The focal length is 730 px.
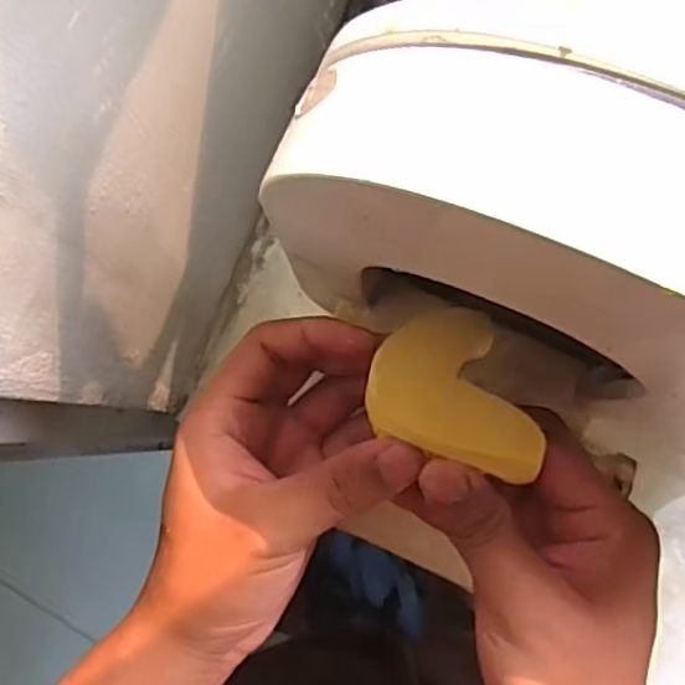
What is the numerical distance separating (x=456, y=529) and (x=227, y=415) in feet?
0.303

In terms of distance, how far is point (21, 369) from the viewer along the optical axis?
269 millimetres

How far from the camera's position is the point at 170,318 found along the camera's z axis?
1.366ft

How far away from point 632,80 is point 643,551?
0.550 feet

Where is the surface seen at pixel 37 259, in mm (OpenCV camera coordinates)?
(-104, -28, 248)

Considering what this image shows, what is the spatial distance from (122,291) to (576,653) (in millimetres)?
237

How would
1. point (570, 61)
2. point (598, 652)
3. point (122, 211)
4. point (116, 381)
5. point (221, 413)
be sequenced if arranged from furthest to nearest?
point (116, 381)
point (122, 211)
point (221, 413)
point (598, 652)
point (570, 61)

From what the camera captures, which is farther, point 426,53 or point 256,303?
point 256,303

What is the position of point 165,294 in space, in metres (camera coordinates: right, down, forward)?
(-0.096, -0.026, 0.392)

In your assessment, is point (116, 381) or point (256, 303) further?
point (256, 303)

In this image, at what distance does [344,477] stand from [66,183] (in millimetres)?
138

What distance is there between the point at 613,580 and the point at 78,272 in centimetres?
22.4

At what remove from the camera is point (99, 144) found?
0.848 ft

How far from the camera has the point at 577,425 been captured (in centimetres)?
34.1

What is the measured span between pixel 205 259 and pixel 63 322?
16.4 centimetres

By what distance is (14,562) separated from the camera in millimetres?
1212

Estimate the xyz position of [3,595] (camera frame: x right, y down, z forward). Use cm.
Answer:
(-56.7, 42.2, 121.3)

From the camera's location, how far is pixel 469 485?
244 millimetres

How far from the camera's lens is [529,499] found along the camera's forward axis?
282 mm

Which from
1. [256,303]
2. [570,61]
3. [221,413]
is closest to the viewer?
[570,61]

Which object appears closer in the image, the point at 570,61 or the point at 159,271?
the point at 570,61

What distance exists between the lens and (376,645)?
0.388 metres

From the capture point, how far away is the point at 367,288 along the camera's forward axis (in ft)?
1.139
